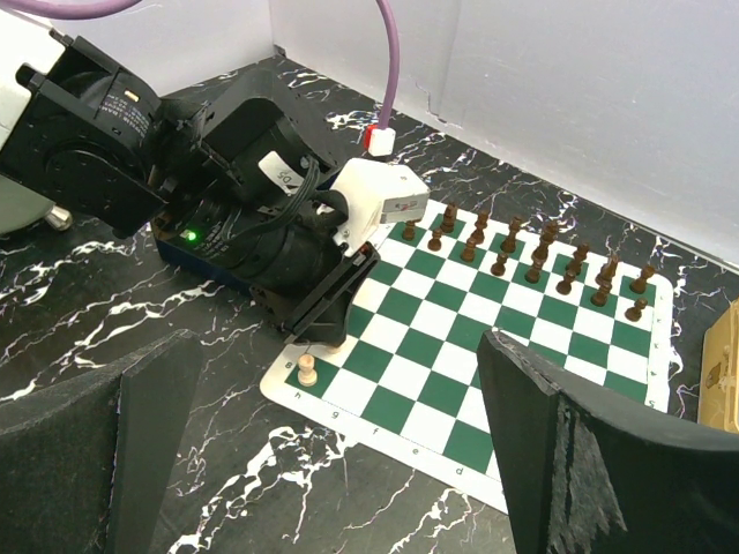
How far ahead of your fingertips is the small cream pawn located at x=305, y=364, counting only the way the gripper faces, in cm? About 14cm.
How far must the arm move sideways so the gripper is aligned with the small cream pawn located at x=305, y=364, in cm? 4cm left.
